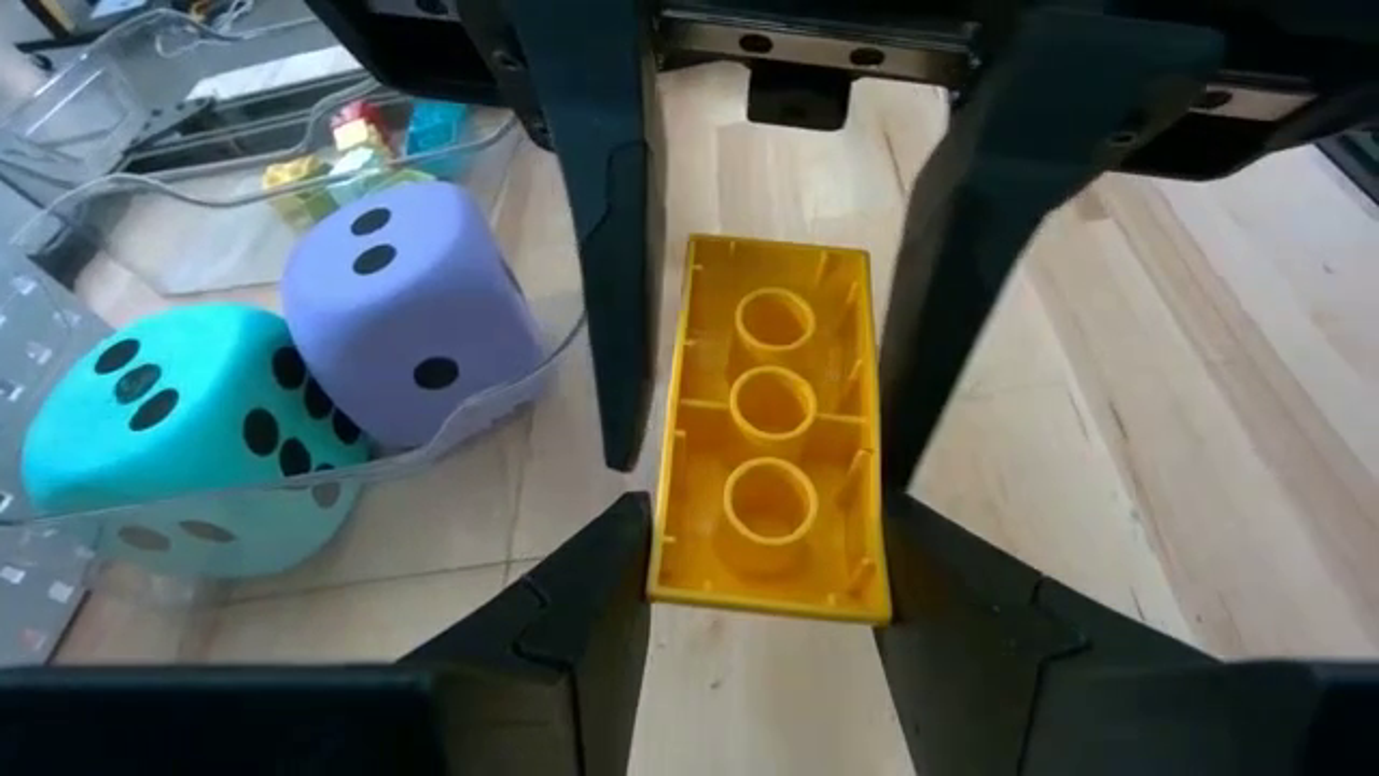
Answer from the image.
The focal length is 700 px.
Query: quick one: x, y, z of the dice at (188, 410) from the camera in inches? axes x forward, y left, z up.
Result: (9.0, 6.6, -0.2)
